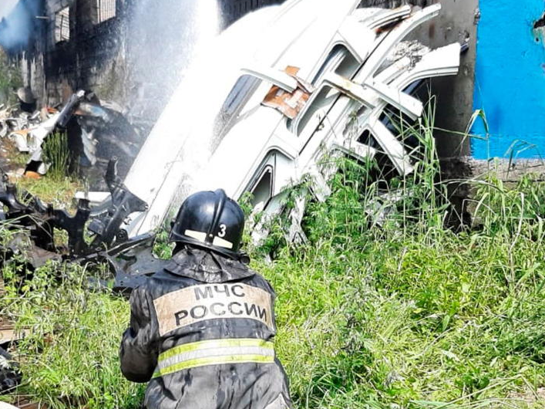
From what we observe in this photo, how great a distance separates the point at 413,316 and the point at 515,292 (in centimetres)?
63

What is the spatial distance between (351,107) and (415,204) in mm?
959

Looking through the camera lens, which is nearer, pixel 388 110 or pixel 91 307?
pixel 91 307

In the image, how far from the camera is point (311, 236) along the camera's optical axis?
4830mm

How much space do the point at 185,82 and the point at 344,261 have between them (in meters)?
2.00

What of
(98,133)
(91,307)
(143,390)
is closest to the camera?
(143,390)

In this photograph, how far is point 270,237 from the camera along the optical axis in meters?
4.79

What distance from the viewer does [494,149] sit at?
5534mm

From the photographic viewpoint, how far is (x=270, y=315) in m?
2.38

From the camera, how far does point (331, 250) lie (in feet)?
15.0

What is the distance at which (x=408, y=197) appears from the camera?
197 inches

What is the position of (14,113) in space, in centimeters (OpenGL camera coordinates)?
(-665, 234, -1649)

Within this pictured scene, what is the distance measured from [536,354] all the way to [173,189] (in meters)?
2.55

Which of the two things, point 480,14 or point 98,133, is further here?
point 98,133

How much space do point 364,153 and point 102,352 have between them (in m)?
2.71

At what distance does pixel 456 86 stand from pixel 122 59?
9605 mm

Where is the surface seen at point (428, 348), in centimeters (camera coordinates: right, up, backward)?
(81, -76, -355)

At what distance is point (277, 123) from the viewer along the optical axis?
4.84 metres

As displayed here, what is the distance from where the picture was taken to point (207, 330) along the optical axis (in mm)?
2179

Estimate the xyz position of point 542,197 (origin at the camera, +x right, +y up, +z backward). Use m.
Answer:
(2.10, 0.05, -5.38)

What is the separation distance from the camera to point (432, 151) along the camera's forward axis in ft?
16.0

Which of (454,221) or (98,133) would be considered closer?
(454,221)

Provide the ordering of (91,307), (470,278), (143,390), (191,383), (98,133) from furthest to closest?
1. (98,133)
2. (470,278)
3. (91,307)
4. (143,390)
5. (191,383)
